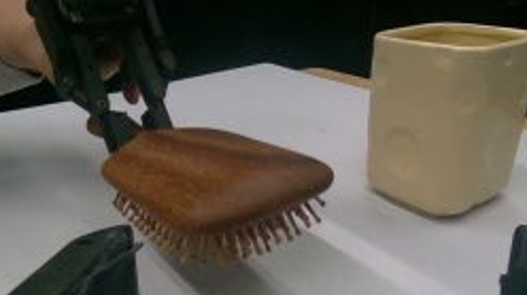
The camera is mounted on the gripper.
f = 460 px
**Question:** The cup — how wide is it in reality?
a: 9.7cm
b: 5.5cm
c: 17.3cm
**Answer:** a: 9.7cm

**Question:** what depth is the brush at
a: 20.5cm
b: 9.4cm
**Answer:** a: 20.5cm

